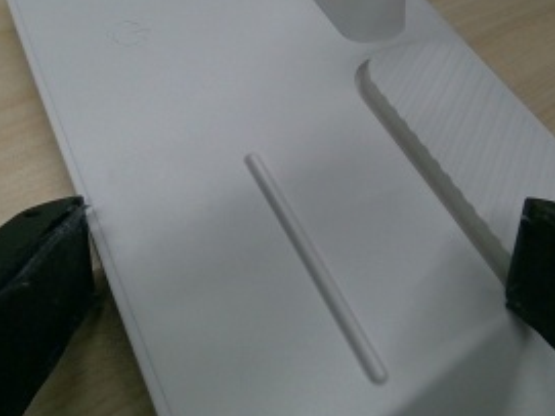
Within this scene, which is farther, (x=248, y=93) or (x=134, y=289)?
(x=248, y=93)

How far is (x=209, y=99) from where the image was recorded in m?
0.114

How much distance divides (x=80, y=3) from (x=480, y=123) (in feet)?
0.371

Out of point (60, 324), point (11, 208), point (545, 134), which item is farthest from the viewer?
point (545, 134)

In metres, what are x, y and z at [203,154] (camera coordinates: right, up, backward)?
(-0.018, 0.013, -0.106)

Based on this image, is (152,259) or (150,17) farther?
(150,17)

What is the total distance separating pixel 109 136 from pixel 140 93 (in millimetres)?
15

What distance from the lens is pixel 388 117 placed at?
0.120m

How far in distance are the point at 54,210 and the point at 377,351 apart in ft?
0.222

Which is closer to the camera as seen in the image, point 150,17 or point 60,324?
point 60,324

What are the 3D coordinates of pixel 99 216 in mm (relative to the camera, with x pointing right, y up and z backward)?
(-36, -2, -89)

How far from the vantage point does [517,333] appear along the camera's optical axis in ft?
0.292

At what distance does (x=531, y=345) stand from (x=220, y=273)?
63 mm

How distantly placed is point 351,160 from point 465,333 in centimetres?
4.7

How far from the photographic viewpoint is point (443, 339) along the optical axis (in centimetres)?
8.7

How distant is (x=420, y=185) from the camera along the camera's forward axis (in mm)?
113

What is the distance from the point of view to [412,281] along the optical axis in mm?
100

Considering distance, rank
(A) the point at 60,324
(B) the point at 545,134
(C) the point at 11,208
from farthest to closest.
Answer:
(B) the point at 545,134
(C) the point at 11,208
(A) the point at 60,324

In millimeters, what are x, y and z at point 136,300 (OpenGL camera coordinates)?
(-28, -18, -88)

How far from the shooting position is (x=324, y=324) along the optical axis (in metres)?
0.092

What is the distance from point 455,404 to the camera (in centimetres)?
8.1

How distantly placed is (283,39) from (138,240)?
75mm

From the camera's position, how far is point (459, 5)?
0.597 ft
